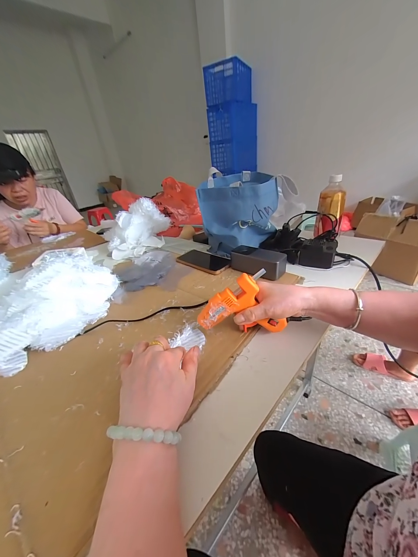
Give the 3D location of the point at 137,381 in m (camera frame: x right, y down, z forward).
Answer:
(-0.080, 0.114, 0.234)

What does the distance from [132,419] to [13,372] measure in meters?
0.270

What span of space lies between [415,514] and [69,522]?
281mm

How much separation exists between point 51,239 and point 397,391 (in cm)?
183.6

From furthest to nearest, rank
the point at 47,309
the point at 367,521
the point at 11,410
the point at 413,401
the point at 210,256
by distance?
the point at 413,401 → the point at 210,256 → the point at 47,309 → the point at 11,410 → the point at 367,521

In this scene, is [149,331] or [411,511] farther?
[149,331]

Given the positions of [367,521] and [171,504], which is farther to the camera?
[367,521]

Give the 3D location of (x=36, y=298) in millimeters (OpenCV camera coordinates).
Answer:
(-337, 38, 411)

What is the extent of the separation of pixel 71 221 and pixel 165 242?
3.113 ft

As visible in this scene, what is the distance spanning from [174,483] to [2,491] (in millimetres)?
181

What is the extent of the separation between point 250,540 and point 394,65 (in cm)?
152.6

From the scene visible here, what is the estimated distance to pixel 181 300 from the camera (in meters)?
0.459

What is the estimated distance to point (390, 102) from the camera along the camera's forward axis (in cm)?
74.5

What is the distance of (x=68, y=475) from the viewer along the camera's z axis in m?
0.215

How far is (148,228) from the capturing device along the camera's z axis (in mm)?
783

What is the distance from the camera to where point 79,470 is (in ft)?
0.716

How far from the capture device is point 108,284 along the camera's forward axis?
49.0 cm

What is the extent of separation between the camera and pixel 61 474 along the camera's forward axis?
21.7 centimetres

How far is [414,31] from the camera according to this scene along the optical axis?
0.509 m

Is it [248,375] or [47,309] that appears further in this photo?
[47,309]

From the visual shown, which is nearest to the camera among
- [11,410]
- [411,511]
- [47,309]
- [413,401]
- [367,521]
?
[411,511]

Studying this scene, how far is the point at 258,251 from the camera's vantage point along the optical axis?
51.2 centimetres

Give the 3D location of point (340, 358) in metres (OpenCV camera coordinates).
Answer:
(0.747, 0.458, 1.198)
